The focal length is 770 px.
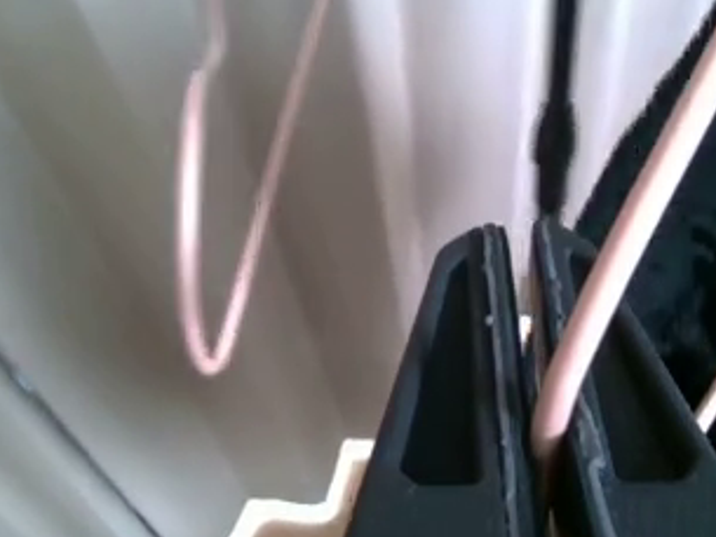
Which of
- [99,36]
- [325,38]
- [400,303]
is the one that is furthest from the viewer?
[400,303]

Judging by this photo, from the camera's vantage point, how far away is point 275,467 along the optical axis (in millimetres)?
1155

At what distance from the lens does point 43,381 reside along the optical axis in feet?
2.506

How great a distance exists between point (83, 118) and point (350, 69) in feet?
0.825

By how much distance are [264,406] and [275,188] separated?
33.2cm

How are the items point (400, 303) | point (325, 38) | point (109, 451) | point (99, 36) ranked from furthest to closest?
point (400, 303) > point (109, 451) > point (325, 38) > point (99, 36)

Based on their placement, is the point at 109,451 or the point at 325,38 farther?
the point at 109,451

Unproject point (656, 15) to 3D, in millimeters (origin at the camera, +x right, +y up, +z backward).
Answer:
(404, 345, -1000)

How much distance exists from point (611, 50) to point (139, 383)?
28.23 inches

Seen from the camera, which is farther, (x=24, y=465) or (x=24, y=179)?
(x=24, y=465)

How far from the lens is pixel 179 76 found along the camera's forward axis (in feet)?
2.252

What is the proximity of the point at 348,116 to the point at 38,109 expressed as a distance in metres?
0.291

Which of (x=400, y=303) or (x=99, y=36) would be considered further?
(x=400, y=303)

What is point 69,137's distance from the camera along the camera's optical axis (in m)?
0.669

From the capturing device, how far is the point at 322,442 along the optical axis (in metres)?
1.191

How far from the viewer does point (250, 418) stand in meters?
1.043

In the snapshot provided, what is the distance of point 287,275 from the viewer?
94.6 centimetres

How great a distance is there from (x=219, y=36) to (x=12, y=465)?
0.485 meters

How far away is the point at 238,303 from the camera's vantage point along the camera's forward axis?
900 mm

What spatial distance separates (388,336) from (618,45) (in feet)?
1.664

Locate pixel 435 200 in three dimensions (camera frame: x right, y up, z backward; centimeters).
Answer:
(10.3, 8.9, -99.9)

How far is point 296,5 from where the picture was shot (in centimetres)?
70.3

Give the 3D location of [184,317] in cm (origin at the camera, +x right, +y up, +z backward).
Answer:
(-18.6, -5.4, -87.0)
